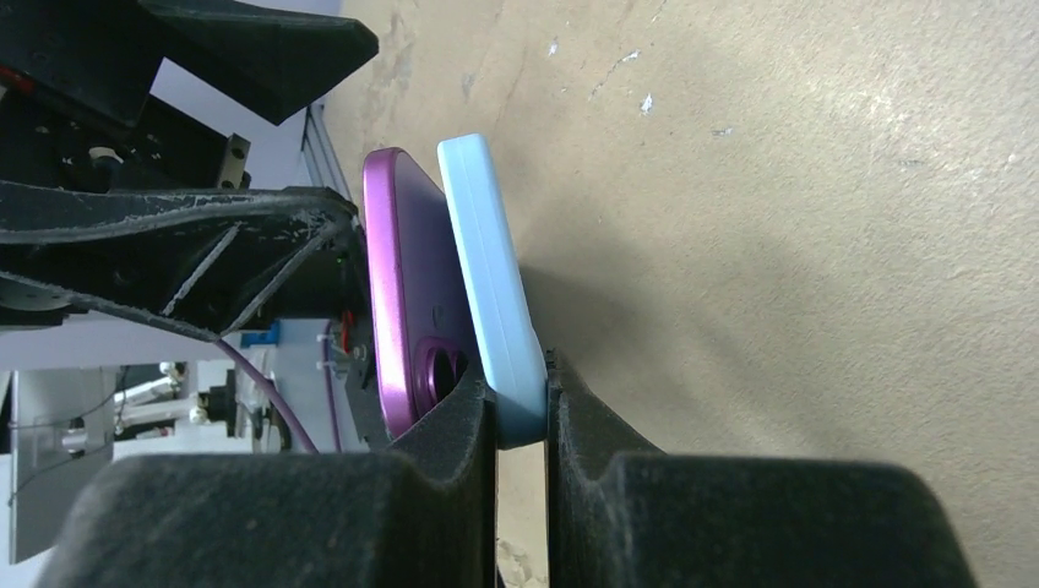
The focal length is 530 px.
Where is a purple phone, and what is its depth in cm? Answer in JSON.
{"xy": [426, 352], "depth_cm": 11.5}
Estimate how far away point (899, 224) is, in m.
0.123
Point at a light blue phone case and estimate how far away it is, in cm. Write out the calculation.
Pixel: (506, 337)
Opposite edges: (468, 296), (521, 284)
Span in pixels = √((521 - 468)² + (296 - 284)²) = 54 px
Physical span ≈ 1.1 cm
Depth = focal length · physical span / span in pixels = 530 · 1.1 / 54 = 10.8 cm
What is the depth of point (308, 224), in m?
0.173
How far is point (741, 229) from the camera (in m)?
0.158
